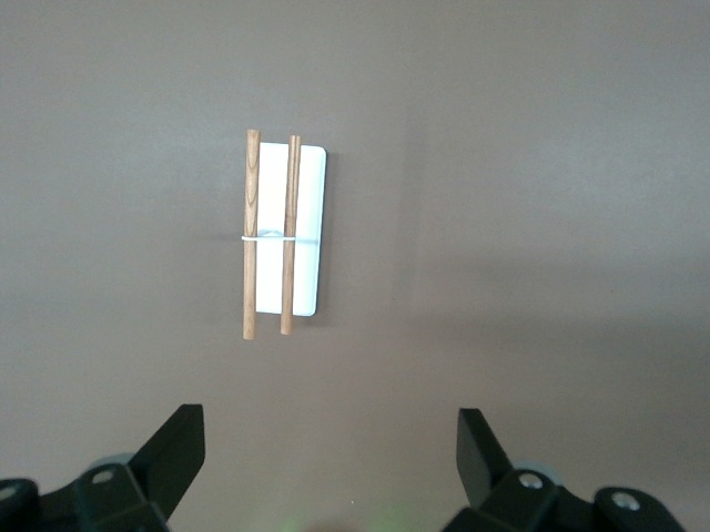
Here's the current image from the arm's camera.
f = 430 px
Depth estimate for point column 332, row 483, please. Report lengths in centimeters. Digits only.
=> 67.5
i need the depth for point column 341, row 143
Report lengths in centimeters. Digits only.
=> 59.7
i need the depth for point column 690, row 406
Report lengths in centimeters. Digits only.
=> 63.6
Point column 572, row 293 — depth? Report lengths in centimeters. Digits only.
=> 61.7
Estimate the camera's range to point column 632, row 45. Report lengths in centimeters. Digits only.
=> 56.5
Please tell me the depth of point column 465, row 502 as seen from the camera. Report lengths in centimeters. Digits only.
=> 67.1
